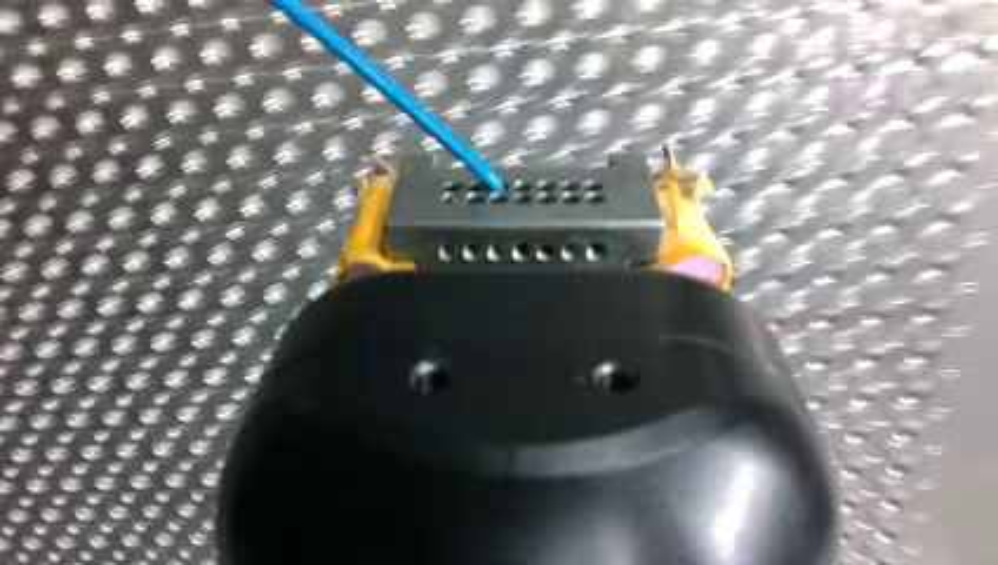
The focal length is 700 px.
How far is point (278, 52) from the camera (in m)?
0.267
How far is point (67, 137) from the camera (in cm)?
29.0
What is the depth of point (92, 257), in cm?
31.4
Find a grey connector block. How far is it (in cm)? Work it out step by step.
Position in the image: (573, 217)
Endpoints: (389, 212), (659, 209)
Apparent size = √((659 - 389)² + (212 - 209)²) = 270 px
Physical size ≈ 4.7 cm
Distance = focal length × physical size / apparent size = 700 × 4.7 / 270 = 12.2 cm
